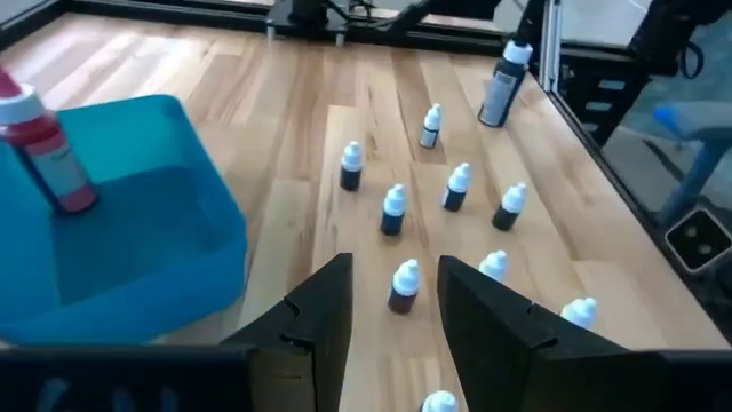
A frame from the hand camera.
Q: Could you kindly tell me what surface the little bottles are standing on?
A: A light wooden tabletop
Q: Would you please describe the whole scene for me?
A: A black gripper is positioned over a wooden surface where several small dark bottles with white caps are standing. A blue bin on the left holds a larger red bottle, and a larger dark bottle stands toward the back. Some equipment and a blue stool-like object can be seen beyond the edge.
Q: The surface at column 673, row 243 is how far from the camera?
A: 330 millimeters
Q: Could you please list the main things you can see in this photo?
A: Small and larger bottles, blue bin, gripper fingers, table
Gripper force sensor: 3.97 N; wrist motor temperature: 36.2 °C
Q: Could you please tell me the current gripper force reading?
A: The gripper force sensor reads 3.97 N.
